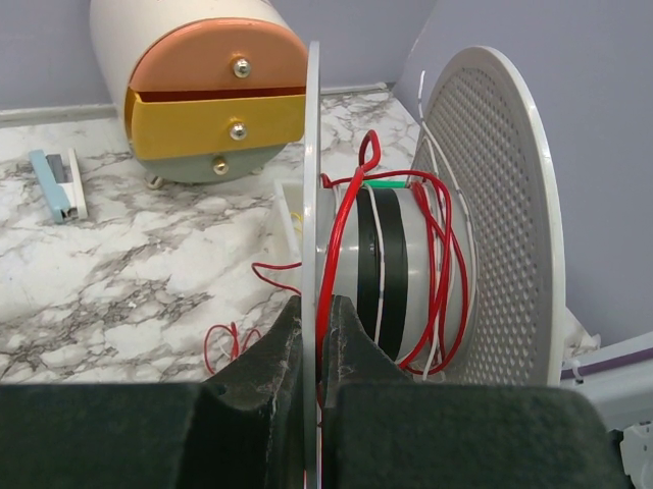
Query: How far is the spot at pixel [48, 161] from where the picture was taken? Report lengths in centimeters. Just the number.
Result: 55.9
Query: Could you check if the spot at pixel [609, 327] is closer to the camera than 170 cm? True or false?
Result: true
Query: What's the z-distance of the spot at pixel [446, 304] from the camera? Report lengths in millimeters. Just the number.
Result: 158
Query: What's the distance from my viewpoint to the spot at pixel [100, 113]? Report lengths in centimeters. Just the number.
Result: 66.1
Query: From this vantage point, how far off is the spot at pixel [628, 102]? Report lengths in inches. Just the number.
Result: 25.2
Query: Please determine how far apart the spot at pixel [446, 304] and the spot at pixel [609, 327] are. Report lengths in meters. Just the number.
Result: 0.750
